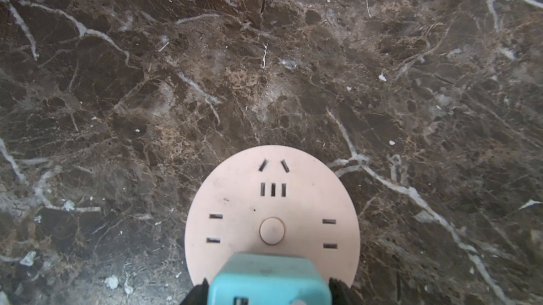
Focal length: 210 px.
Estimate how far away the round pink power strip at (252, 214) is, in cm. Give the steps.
Actual size ≈ 9.9 cm
Endpoints: (188, 214), (356, 216)
Size in pixels = √((356 − 188)² + (216 − 214)²) = 168 px
Distance = focal length × actual size / size in pixels = 210 × 9.9 / 168 = 12.4 cm
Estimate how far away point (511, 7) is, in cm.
20.5
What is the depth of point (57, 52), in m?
0.198
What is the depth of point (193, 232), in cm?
12.5
